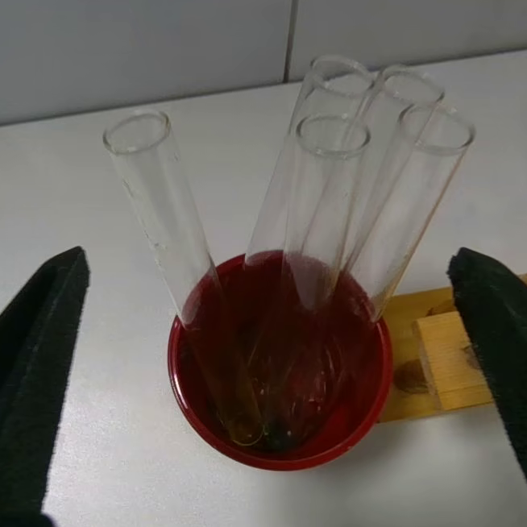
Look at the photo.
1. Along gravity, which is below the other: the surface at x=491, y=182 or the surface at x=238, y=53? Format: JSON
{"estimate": "surface at x=491, y=182"}
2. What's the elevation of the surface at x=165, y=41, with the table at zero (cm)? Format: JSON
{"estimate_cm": 4.5}
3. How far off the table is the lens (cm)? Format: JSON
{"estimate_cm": 28.0}
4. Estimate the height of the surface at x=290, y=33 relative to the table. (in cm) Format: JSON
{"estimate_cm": 3.7}
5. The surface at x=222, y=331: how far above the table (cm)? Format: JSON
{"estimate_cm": 7.0}
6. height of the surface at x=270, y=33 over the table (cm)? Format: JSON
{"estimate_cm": 3.9}
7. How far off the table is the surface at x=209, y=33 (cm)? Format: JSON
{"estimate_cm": 4.6}
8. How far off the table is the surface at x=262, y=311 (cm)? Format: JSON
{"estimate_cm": 6.4}
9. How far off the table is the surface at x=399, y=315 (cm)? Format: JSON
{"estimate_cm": 2.0}
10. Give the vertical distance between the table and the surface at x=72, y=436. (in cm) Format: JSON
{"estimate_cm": 0.0}
